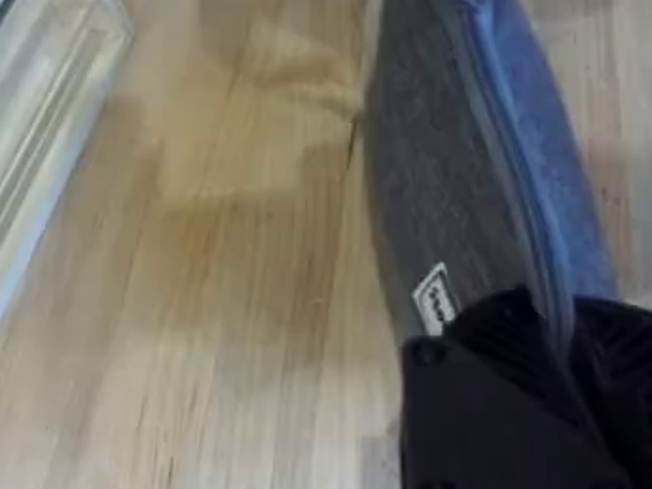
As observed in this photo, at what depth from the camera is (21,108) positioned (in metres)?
0.341

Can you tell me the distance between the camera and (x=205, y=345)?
0.998 ft

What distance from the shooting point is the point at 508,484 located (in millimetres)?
110

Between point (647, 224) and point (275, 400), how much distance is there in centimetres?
19.3

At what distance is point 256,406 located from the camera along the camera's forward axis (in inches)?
11.40

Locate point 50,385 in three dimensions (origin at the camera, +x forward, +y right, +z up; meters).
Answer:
(0.300, -0.115, -0.060)

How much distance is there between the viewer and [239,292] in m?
0.315

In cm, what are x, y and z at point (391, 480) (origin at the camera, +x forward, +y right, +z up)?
(27.1, 2.6, -9.4)

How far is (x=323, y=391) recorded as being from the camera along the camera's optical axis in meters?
0.291

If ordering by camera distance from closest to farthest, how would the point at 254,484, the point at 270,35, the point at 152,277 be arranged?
the point at 254,484 → the point at 152,277 → the point at 270,35

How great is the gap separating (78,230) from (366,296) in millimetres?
139

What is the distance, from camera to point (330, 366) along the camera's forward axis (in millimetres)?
296

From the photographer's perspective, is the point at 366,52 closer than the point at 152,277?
No

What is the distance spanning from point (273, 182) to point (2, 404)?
0.152 meters

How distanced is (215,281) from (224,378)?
46mm

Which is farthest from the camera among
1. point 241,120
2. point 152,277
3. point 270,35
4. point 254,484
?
point 270,35

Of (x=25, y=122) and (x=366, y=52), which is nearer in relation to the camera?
(x=25, y=122)

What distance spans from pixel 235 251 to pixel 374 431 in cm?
10.5

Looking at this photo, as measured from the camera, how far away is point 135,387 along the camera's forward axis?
29.7 cm

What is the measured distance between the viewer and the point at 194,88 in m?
0.373

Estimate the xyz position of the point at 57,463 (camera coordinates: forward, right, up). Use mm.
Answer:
(284, -107, -88)

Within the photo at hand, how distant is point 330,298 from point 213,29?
0.176m

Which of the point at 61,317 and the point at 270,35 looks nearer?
the point at 61,317
